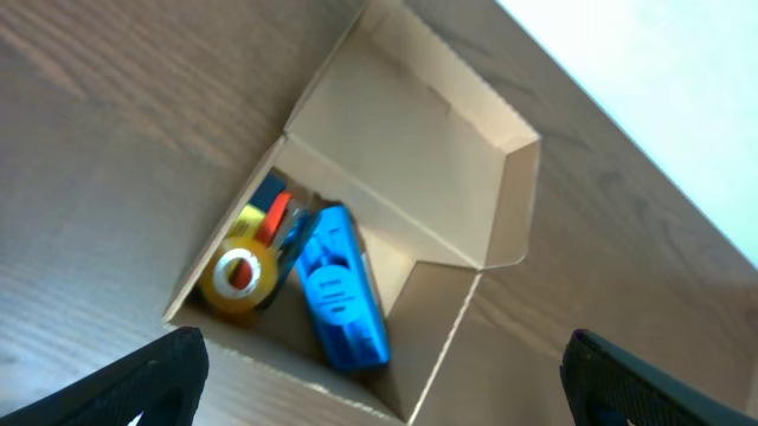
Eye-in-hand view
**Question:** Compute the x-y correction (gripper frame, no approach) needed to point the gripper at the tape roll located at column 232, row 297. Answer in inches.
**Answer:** 4.4 left and 4.4 down

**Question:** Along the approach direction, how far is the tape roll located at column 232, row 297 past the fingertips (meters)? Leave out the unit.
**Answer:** 0.161

